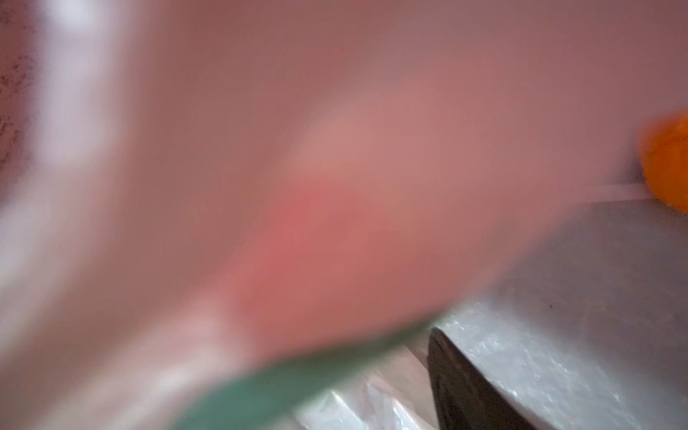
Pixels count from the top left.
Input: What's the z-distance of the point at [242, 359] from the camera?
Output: 8.0 cm.
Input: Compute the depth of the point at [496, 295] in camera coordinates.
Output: 16.1 cm.
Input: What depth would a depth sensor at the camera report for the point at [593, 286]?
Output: 14.5 cm.
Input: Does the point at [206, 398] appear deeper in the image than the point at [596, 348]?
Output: No.
